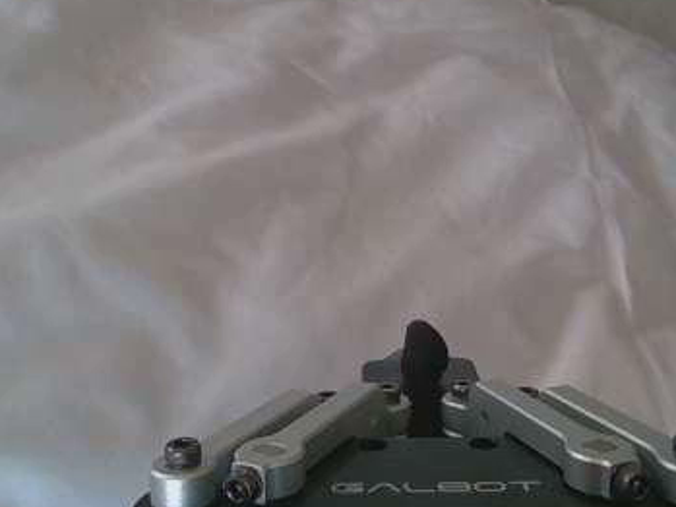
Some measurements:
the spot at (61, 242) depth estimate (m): 0.29
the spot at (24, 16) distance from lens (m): 0.42
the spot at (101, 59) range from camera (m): 0.43
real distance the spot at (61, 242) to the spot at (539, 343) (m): 0.22
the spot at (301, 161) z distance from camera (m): 0.42
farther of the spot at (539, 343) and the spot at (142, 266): spot at (539, 343)
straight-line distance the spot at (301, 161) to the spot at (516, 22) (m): 0.54
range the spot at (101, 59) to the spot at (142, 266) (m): 0.18
